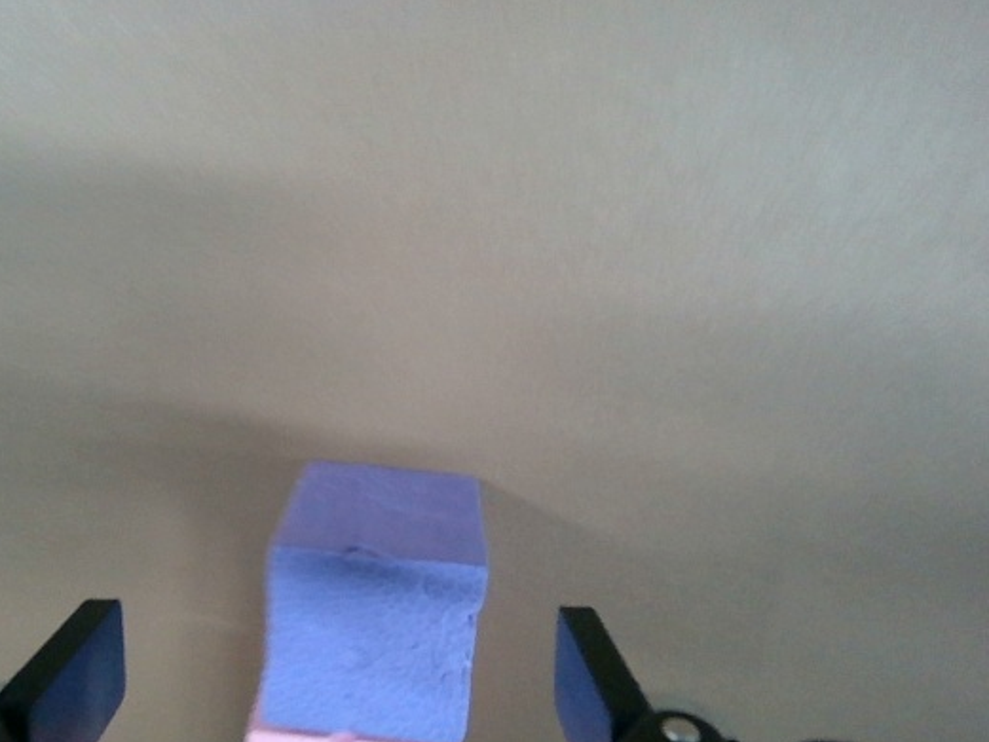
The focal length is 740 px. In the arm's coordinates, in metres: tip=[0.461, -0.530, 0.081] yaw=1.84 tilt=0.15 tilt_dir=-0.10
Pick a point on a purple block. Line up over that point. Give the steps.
Purple block: pixel (376, 608)
Where the gripper would land: (350, 597)
Gap right in the image ≈ 0.006 m
Gap up in the image ≈ -0.003 m
Image right, in the arm's axes = (cos(yaw), sin(yaw)) = (cos(1.84), sin(1.84)) = (-0.266, 0.964)
Image up, in the arm's axes = (-sin(yaw), cos(yaw)) = (-0.964, -0.266)
Move = gap right · image right + gap up · image up = 0.006 · (-0.266, 0.964) + (-0.003) · (-0.964, -0.266) = (0.001, 0.007) m
New position = tip + move = (0.461, -0.530) + (0.001, 0.007) = (0.462, -0.523) m
Length of the move = √(0.001² + 0.007²) = 0.007 m
Lined up before moving (within 0.02 m)? 0.007 < 0.02, so yes
